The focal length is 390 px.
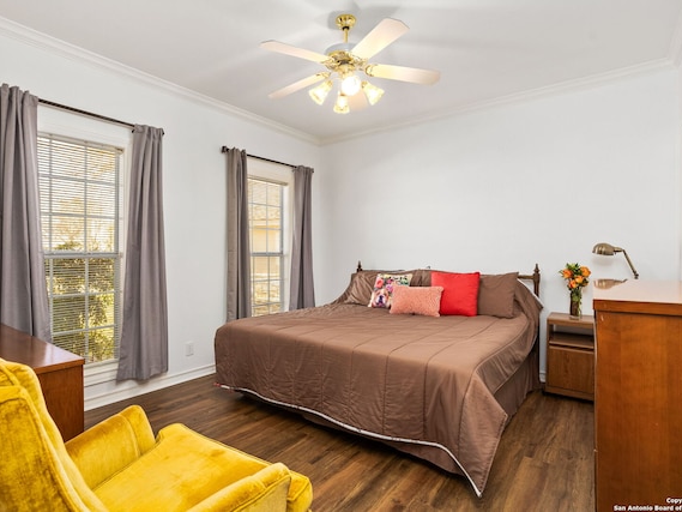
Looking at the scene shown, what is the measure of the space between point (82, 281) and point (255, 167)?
2.04 meters

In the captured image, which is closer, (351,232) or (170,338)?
(170,338)

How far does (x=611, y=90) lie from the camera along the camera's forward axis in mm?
3313

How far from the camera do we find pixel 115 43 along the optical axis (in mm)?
2765

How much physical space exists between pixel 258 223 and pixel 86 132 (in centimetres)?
187

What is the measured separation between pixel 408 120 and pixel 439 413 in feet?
10.8

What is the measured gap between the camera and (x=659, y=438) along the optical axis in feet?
2.93

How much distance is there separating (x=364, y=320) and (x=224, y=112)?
8.26 ft

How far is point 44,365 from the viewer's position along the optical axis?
1480 mm

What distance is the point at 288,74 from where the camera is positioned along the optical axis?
3287mm

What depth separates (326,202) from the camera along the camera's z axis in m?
5.10

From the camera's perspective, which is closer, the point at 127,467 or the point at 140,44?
the point at 127,467

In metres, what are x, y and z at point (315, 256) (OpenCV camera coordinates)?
(-0.33, 0.00, 5.09)

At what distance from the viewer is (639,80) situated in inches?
126

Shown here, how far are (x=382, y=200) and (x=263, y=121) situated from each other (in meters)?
1.61

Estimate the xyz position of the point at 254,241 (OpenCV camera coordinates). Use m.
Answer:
(-0.97, -0.16, 4.37)

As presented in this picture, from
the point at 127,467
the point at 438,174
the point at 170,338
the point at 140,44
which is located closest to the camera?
the point at 127,467

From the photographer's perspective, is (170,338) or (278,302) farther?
(278,302)

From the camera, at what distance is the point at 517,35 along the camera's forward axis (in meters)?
2.68

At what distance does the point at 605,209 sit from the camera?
3.34 meters

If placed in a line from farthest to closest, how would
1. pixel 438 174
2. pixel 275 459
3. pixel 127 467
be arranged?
pixel 438 174 > pixel 275 459 > pixel 127 467

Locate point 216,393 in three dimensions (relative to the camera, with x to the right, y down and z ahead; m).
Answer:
(-1.04, 1.15, 3.26)

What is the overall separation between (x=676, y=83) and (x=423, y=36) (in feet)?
6.78
